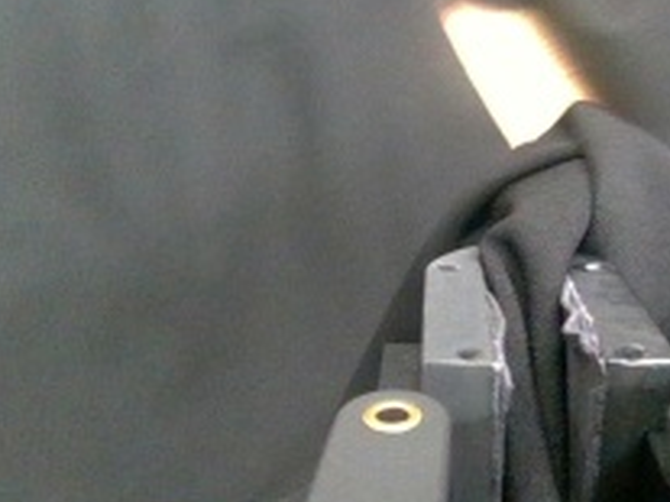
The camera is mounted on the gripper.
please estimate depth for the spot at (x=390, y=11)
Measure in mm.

225

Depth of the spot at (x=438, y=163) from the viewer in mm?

204

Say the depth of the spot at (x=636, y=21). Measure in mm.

228

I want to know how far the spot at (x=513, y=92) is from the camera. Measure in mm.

220

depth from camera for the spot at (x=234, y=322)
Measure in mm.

179

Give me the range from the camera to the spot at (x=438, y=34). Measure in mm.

223

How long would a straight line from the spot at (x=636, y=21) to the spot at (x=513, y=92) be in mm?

53

